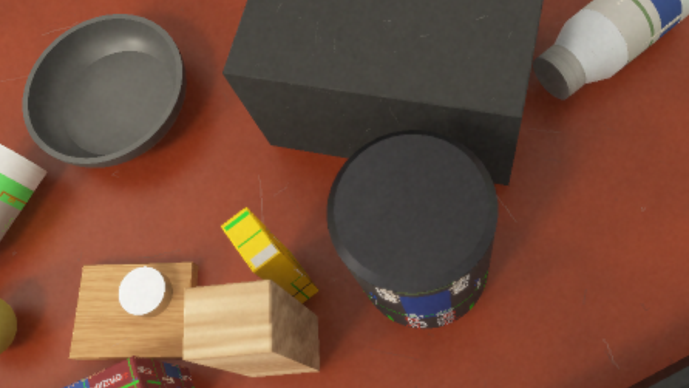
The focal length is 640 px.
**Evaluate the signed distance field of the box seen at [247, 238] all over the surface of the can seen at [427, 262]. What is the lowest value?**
1.0 inches

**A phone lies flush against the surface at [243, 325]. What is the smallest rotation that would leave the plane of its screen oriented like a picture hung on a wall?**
90 deg

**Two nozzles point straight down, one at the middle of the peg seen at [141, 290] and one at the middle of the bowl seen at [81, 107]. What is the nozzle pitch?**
5.5 inches

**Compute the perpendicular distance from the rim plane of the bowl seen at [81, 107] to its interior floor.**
0.8 inches

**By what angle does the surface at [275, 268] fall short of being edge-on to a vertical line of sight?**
0 deg

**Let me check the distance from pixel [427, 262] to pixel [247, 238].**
3.5 inches

